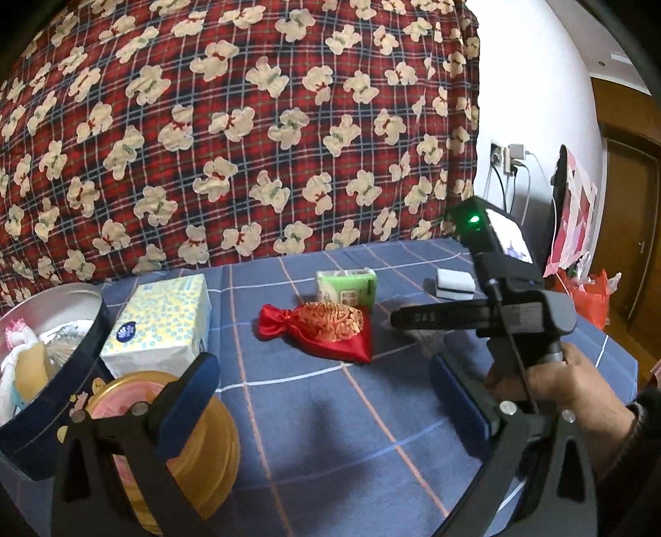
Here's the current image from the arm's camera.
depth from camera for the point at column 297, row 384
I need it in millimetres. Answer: 204 mm
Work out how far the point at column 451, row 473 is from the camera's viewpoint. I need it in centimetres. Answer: 12.2 cm
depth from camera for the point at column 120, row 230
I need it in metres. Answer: 0.315 m
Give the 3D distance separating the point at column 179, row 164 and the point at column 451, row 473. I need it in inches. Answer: 19.2 in
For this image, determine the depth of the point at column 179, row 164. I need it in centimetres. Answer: 31.6 cm
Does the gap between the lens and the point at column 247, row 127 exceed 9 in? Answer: yes
